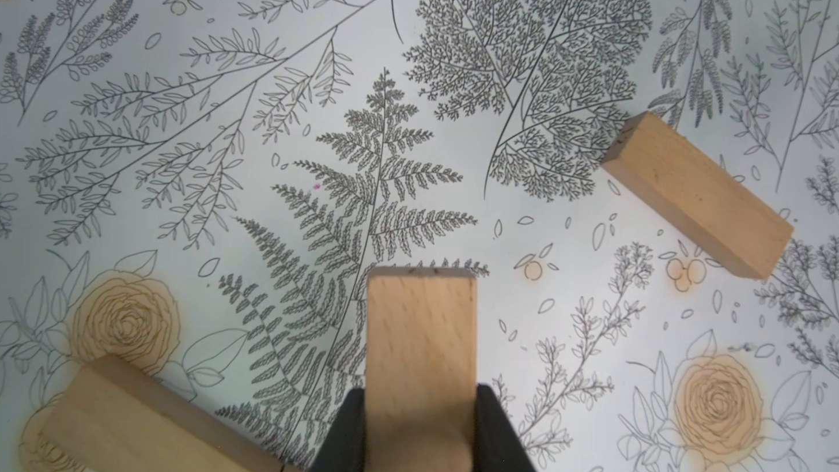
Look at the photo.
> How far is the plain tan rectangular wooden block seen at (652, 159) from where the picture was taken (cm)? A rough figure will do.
16 cm
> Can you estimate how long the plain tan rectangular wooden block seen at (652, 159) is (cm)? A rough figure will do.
8 cm
